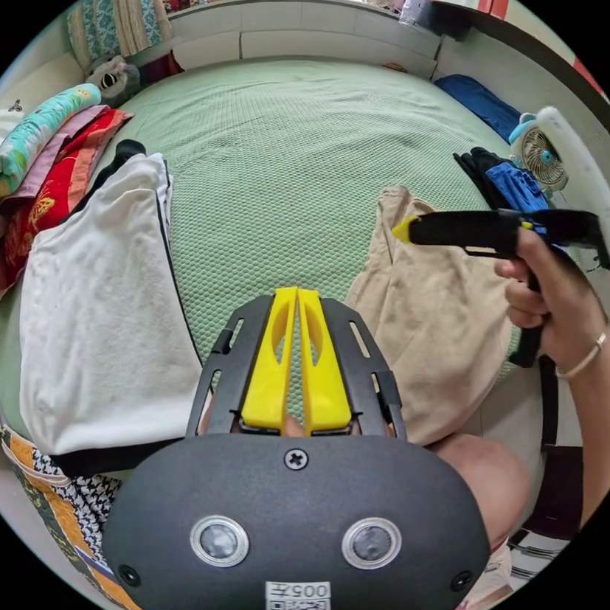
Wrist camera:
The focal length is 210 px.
> In this picture, how far from the camera is the t-shirt at 430,327 (inches)? Leave out the unit.
11
> What's the range from the camera to point 322,392 (inches)? Leave out the unit.
3
> Please determine how far apart point 232,395 and point 400,136 are. Answer in inches. Leave out the unit.
27
